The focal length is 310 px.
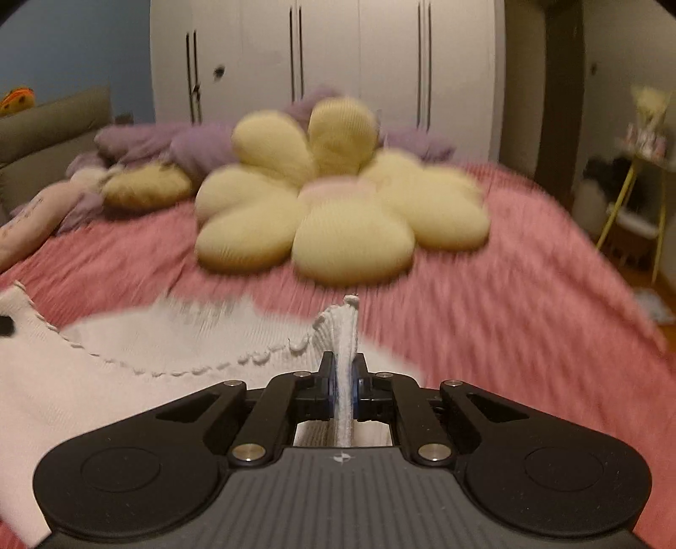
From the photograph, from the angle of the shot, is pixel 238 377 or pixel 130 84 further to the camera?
pixel 130 84

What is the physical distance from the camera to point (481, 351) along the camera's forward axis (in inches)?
10.19

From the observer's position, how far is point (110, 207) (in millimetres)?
665

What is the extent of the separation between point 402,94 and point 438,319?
5.948 feet

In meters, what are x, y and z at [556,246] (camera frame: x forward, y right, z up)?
(0.414, 0.340, 0.063)

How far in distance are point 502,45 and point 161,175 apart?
6.411ft

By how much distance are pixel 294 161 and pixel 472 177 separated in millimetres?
459

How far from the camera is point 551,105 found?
240.9 cm

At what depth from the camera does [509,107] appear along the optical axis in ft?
8.985

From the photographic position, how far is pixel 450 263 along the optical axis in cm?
38.5

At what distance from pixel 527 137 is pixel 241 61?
3062mm

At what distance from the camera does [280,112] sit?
61.4 centimetres

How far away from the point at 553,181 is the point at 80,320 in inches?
141.71

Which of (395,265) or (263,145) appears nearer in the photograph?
(395,265)

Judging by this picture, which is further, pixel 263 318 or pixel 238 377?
pixel 263 318

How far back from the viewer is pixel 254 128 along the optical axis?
54.6 cm

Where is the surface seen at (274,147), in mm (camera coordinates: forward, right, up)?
(555, -130, 265)

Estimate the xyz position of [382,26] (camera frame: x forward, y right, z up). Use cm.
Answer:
(140.1, 24.5, 155.6)

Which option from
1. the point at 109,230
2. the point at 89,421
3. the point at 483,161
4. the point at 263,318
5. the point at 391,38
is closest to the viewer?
the point at 89,421

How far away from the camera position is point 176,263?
0.440 metres

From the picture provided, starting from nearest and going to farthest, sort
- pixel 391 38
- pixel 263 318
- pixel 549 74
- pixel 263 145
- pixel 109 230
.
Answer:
1. pixel 263 318
2. pixel 263 145
3. pixel 109 230
4. pixel 391 38
5. pixel 549 74

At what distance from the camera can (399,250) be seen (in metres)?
0.362

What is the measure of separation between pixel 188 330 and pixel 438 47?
1983 millimetres
